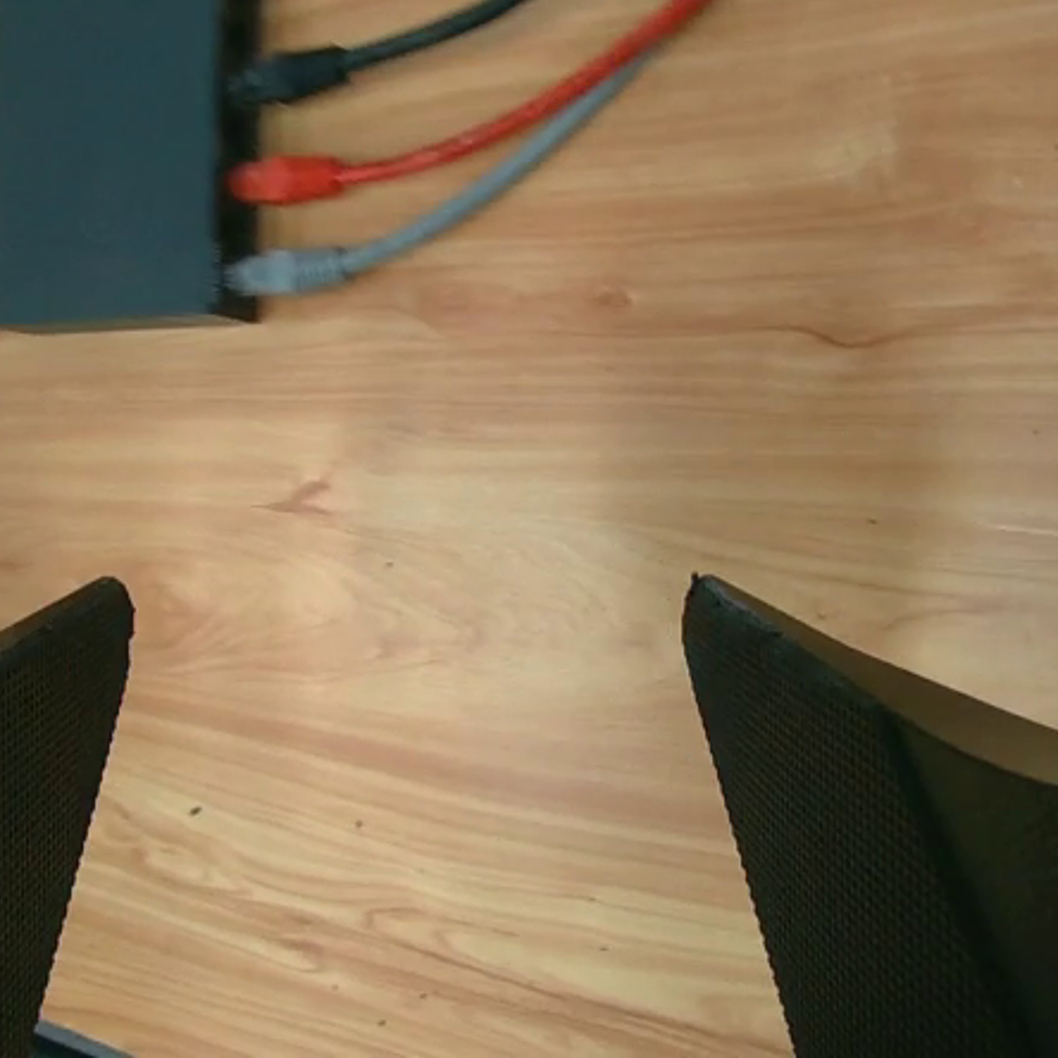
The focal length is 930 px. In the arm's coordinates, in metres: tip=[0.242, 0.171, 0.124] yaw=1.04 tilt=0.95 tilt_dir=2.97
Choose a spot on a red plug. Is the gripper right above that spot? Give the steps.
Red plug: at (284, 177)
Spot straight below the gripper: (595, 559)
Gap right in the picture ≈ -0.087 m
Gap up in the picture ≈ 0.110 m
Picture right, in the arm's axes = (cos(yaw), sin(yaw)) = (cos(1.04), sin(1.04)) = (0.506, 0.862)
Picture up, in the arm's axes = (-sin(yaw), cos(yaw)) = (-0.862, 0.506)
Move = gap right × picture right + gap up × picture up = -0.087 × (0.506, 0.862) + 0.110 × (-0.862, 0.506) = (-0.139, -0.019) m
Target = tip + move = (0.242, 0.171) + (-0.139, -0.019) = (0.103, 0.152) m
Length of the move = √((-0.139)² + (-0.019)²) = 0.140 m
Lined up (within 0.02 m)? 0.140 ≥ 0.02, so no
